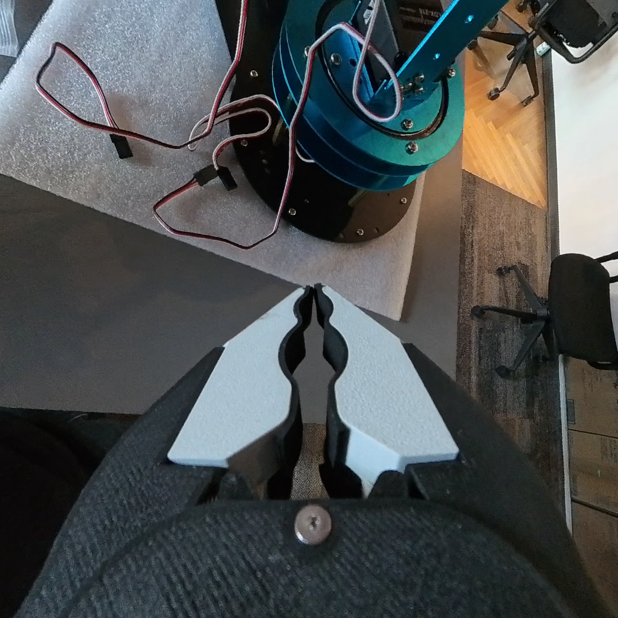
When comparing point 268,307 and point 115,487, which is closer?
point 115,487

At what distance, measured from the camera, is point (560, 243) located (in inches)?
81.49

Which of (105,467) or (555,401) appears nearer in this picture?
(105,467)

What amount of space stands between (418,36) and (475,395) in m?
1.86

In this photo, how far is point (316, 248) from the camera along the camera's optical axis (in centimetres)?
22.7

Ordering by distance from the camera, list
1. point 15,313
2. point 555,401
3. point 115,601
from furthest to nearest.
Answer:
point 555,401 > point 15,313 > point 115,601

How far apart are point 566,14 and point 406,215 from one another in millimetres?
2557

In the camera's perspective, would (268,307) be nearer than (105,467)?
No

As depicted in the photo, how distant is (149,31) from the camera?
0.20m

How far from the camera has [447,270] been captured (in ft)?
0.92

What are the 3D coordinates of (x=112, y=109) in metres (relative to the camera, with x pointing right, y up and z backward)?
(-0.119, 0.121, -0.190)

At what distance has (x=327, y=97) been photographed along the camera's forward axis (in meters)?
0.16

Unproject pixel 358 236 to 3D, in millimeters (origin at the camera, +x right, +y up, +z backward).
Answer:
(40, 56, -235)

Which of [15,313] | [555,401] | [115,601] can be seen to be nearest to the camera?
[115,601]

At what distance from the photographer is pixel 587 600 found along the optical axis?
0.141 feet

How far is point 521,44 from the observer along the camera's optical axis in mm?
1997

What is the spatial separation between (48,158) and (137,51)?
0.303ft

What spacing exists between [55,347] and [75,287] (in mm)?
33

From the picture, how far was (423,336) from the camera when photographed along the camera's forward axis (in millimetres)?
259

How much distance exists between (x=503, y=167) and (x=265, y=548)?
103.02 inches

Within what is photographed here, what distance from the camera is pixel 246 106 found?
0.698ft

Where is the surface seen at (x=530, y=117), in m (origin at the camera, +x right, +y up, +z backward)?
(1.687, 1.450, -2.261)

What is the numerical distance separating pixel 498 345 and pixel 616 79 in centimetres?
192.4
